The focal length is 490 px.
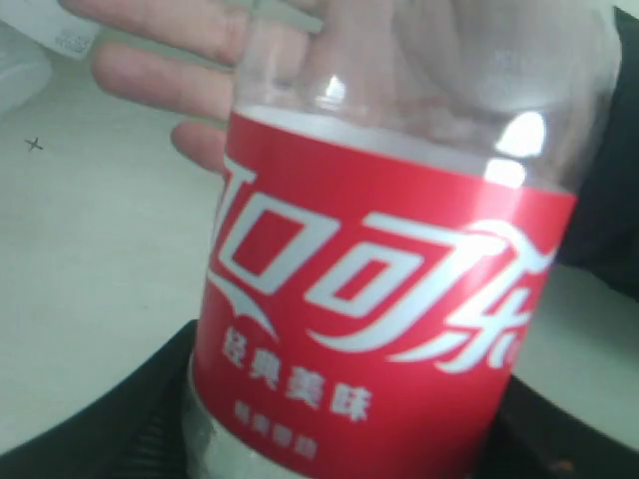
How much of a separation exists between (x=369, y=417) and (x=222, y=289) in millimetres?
27

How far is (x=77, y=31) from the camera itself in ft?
0.729

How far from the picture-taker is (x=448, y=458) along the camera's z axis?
0.065 metres

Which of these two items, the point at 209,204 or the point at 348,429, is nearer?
the point at 348,429

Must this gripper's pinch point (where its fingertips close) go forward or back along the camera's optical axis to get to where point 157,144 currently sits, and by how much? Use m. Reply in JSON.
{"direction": "forward", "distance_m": 0.148}

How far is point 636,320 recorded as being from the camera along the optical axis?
283 mm

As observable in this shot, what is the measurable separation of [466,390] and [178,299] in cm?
23.9

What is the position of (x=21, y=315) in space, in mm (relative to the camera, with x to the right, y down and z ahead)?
(-171, 55, 286)

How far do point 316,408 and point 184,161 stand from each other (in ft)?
0.740

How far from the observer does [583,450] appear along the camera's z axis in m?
0.064

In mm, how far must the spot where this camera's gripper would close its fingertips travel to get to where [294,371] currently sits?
57

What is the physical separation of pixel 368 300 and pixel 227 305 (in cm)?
2.2

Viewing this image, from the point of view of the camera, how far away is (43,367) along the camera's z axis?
291mm

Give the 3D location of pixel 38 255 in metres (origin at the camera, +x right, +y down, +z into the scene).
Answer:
(-0.158, 0.020, 0.280)

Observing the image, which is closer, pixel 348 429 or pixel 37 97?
pixel 348 429

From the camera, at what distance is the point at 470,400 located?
0.069m

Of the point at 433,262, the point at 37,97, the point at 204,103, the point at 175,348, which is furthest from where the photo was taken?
the point at 37,97

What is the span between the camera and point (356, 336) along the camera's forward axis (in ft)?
0.206

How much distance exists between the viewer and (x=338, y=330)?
0.206 feet

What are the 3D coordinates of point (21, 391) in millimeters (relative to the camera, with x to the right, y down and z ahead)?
(-176, 102, 294)

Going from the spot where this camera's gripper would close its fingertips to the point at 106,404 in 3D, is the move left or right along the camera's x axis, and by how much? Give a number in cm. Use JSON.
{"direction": "left", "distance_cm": 3.3}

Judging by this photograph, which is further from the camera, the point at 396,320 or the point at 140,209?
the point at 140,209

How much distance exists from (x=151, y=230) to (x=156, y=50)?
0.096 meters

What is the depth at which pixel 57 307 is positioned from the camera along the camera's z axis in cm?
28.5

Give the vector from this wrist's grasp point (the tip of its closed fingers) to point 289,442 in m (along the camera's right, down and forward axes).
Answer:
(-0.005, -0.004, -0.053)

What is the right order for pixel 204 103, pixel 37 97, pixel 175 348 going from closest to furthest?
pixel 175 348 → pixel 204 103 → pixel 37 97

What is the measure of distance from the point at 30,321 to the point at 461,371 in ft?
0.953
